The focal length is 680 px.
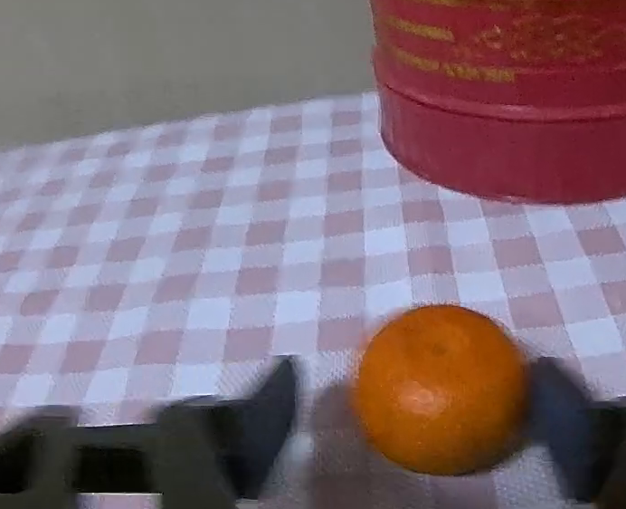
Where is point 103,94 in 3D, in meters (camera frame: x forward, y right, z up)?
(0.391, -0.130, 0.094)

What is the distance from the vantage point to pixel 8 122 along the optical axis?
407 millimetres

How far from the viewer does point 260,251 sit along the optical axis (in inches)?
9.71

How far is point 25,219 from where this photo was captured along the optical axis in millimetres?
299

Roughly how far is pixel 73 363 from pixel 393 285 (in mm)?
109

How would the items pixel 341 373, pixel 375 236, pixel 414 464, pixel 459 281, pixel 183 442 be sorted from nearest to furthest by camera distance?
pixel 183 442, pixel 414 464, pixel 341 373, pixel 459 281, pixel 375 236

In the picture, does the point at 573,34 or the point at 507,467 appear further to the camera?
the point at 573,34

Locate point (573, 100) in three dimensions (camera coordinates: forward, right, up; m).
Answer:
(0.213, 0.087, 0.052)

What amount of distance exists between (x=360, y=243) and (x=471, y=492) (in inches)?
4.31

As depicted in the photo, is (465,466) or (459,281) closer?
(465,466)

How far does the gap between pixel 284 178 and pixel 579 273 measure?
132 millimetres

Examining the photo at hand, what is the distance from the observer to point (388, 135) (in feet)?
0.926

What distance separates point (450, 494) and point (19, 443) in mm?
100

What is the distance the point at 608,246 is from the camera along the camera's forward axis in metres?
0.210

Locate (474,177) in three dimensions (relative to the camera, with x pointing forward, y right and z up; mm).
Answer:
(244, 59, 28)

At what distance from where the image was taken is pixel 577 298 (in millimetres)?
195

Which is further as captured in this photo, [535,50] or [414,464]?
[535,50]

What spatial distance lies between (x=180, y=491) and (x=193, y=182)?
0.743 feet

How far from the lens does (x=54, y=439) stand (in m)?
0.092

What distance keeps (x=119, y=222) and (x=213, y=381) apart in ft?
0.367

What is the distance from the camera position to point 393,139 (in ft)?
0.906

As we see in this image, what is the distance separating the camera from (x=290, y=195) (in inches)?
10.75

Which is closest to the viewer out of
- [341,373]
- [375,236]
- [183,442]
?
[183,442]
